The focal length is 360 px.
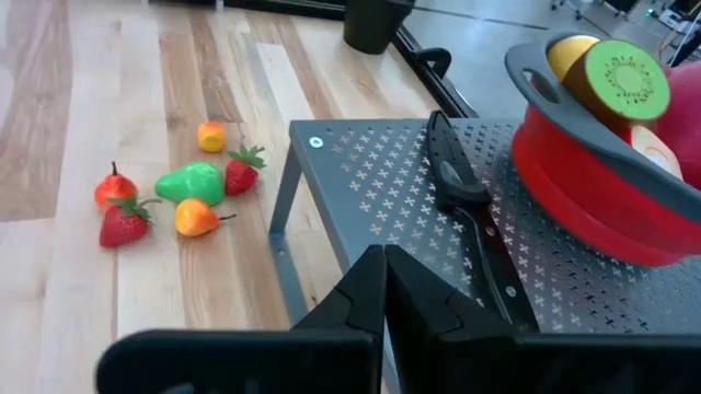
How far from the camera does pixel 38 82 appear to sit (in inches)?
14.60

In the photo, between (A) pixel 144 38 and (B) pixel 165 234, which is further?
(A) pixel 144 38

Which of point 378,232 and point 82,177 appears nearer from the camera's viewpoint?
point 378,232

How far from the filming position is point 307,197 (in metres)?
0.378

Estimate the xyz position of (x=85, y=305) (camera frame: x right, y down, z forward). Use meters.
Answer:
(-0.191, 0.077, 0.254)

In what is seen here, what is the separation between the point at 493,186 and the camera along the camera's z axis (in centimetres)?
25.2

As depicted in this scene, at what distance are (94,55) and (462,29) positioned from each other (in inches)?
137.93

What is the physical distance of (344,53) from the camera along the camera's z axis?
1.978 feet

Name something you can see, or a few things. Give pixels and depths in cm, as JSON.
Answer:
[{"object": "perforated grey metal stand", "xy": [362, 164], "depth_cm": 23.0}, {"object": "black-handled knife", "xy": [460, 203], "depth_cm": 21.6}]

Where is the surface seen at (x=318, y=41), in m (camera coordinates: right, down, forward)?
(-0.056, -0.269, 0.604)

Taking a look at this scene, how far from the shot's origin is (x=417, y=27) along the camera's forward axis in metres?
3.025

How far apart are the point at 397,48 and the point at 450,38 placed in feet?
9.176

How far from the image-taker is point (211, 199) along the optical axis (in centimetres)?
33.2

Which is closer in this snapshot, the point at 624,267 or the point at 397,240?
the point at 397,240

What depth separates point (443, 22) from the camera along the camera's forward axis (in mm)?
3303

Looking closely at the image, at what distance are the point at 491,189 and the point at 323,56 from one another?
0.421 meters

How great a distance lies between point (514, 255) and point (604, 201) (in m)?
0.058

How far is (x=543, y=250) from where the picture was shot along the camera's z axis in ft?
0.721
